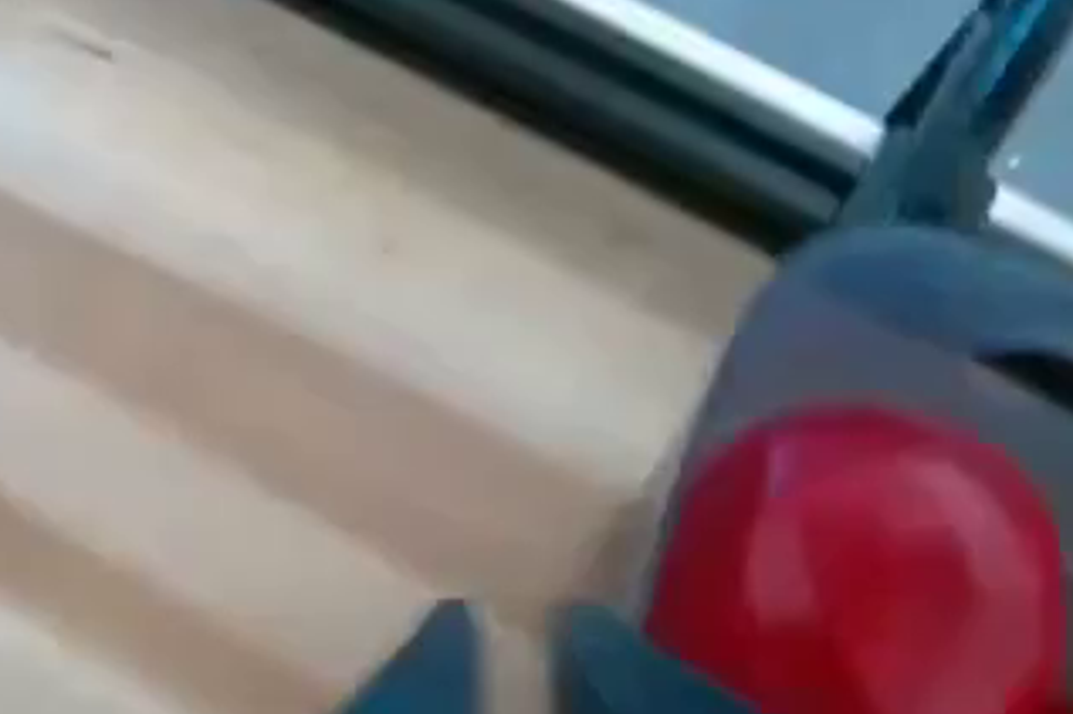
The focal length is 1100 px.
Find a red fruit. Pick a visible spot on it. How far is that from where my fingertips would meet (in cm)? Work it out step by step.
Where the fingertips would meet: at (537, 648), depth ≈ 10.9 cm
Red fruit: at (858, 593), depth ≈ 14.7 cm
Forward = object depth − fingertip depth = 14.7 − 10.9 = 3.8 cm
Right of the fingertips ≈ 4.7 cm
Down from the fingertips ≈ -0.1 cm
Total distance = √(forward² + right² + down²) = √(3.8² + 4.7² + (-0.1)²) = 6.0 cm
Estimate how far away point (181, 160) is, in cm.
23.6
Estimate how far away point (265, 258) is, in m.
0.23
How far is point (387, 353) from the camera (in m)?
0.23
